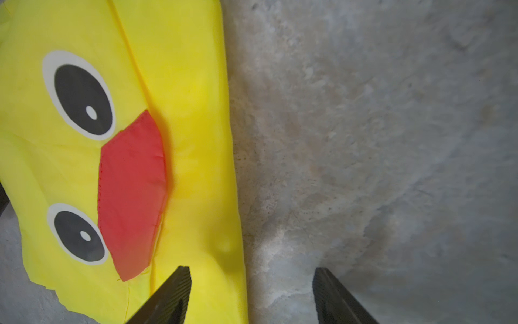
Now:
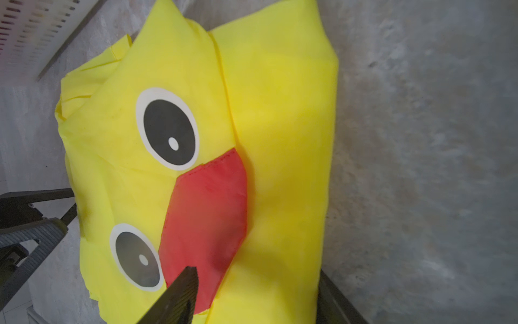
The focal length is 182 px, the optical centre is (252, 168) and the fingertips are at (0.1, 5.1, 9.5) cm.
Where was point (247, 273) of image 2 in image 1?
[179, 224]
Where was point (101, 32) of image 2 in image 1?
out of view
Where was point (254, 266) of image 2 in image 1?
[183, 218]
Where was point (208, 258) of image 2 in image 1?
[142, 222]
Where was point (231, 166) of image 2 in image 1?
[146, 129]
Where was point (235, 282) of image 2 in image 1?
[170, 233]
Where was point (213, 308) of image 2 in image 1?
[156, 266]
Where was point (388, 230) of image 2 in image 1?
[284, 161]
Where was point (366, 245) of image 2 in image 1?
[270, 177]
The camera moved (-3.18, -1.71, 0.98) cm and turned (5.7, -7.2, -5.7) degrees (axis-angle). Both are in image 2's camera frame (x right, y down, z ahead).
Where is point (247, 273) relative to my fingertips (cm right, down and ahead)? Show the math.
Match in image 1: (179, 224)
Lens distortion: small
Without the rotation = (179, 224) rotated by (-5.7, 7.2, 5.7) degrees = (196, 235)
Disparity in x = 196 - 247 = -51 px
Pixels from centre = 196 - 252 = -56 px
Depth = (focal length * move right - pixels from centre * move ahead) / disparity = (182 * (-3.18) - (-56) * 0.98) / (-51) = (-578.76 - (-54.88)) / (-51) = -523.88 / (-51) = 10.3 cm
Right of the camera: about -0.3 cm
Down from the camera: about 5.6 cm
From the fingertips = (right, down, depth) - fingertips = (-0.3, 5.6, 10.3) - (0.1, 5.1, 9.5) = (-0.4, 0.5, 0.8) cm
Between the fingers? yes
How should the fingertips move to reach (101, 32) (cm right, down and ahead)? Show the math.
Match in image 1: out of view, so can't triangulate
Depth by eye: about 16.9 cm
Right of the camera: about -14.1 cm
Down from the camera: about -11.8 cm
From the fingertips = (right, down, depth) - fingertips = (-14.1, -11.8, 16.9) - (0.1, 5.1, 9.5) = (-14.2, -16.9, 7.4) cm
Between the fingers? no
